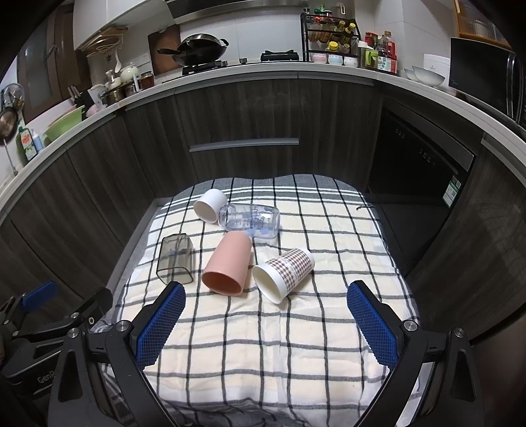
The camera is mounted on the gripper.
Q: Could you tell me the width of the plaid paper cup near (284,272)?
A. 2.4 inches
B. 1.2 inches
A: A
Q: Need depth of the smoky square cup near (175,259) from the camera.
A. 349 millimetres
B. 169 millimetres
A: A
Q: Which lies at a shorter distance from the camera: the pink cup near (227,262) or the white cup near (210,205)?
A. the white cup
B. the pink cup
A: B
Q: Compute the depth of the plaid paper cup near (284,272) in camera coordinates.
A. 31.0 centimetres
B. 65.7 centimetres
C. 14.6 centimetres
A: A
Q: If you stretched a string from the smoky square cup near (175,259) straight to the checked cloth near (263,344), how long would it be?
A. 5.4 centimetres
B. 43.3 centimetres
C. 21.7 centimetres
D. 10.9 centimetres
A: C
